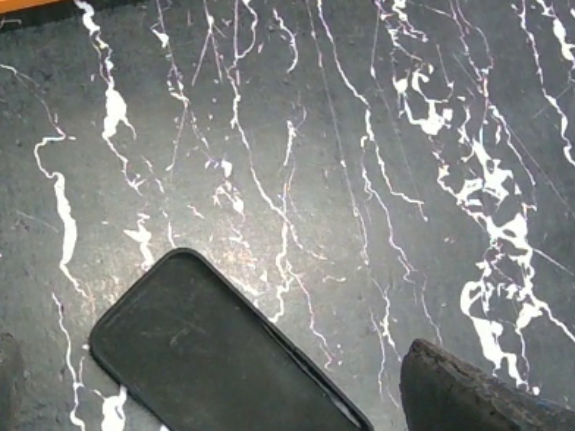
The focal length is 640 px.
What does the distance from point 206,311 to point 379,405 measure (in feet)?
0.359

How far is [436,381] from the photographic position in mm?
127

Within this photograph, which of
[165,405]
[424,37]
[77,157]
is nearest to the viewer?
[165,405]

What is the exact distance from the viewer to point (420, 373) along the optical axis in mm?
137

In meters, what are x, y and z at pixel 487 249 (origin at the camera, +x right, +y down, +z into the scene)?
(0.118, 0.021, 0.393)

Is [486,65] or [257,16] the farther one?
[486,65]

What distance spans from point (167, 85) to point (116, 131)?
40mm

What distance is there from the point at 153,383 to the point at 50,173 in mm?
121

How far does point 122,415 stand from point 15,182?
0.432 feet

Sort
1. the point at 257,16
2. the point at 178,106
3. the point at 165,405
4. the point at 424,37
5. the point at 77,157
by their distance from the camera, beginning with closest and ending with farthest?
the point at 165,405 → the point at 77,157 → the point at 178,106 → the point at 257,16 → the point at 424,37

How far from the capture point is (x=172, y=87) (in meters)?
0.357

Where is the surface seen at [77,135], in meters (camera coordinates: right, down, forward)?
(-0.113, -0.043, 0.334)

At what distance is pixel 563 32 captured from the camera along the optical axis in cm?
45.2

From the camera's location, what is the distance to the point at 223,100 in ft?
1.196

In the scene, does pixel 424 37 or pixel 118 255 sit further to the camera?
pixel 424 37

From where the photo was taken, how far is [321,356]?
0.345 metres

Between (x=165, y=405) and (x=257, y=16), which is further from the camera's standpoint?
(x=257, y=16)

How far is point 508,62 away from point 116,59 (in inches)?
9.77

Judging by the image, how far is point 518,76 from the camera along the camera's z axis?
432 millimetres

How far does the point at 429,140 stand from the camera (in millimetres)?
399

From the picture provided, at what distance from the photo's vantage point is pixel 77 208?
32.4 centimetres

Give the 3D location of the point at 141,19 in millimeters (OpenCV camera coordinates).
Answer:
(-83, -110, 361)

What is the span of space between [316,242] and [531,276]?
138mm
